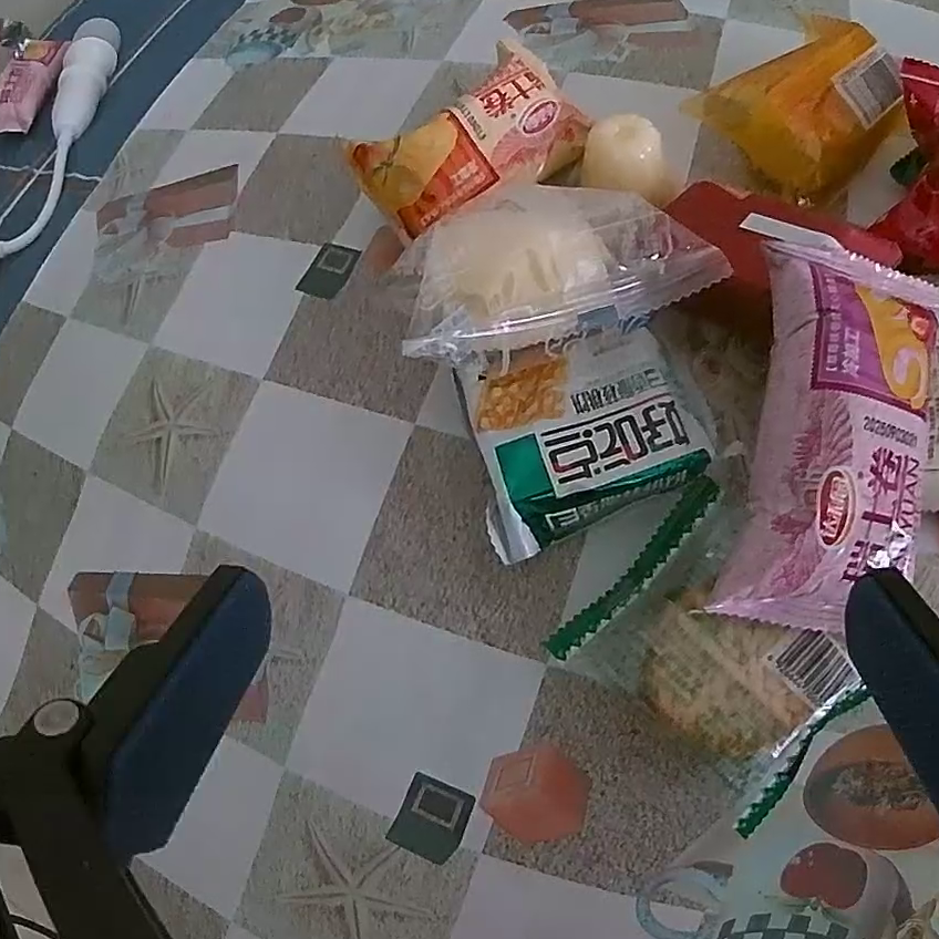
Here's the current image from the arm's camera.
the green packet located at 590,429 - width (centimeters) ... 6
